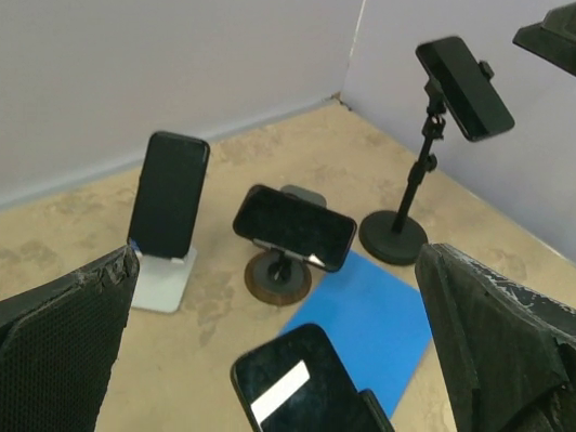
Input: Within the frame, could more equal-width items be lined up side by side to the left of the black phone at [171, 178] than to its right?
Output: no
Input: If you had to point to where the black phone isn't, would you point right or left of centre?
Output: right
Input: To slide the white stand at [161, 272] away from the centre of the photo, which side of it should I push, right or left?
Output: right
